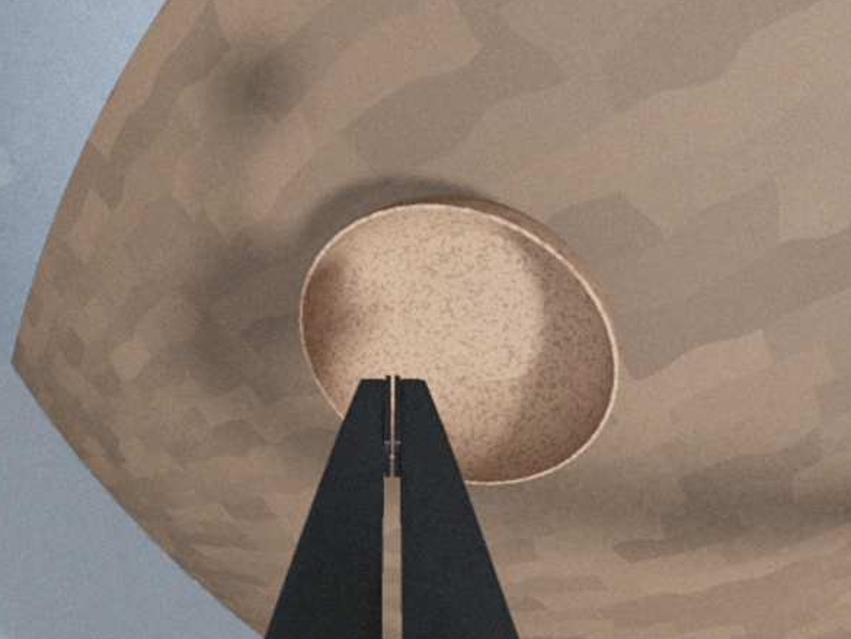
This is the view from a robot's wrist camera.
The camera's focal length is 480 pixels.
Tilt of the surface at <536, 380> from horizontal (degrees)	38
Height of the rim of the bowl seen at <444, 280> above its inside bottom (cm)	5.0
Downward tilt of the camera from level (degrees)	53
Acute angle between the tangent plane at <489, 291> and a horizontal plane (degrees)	0
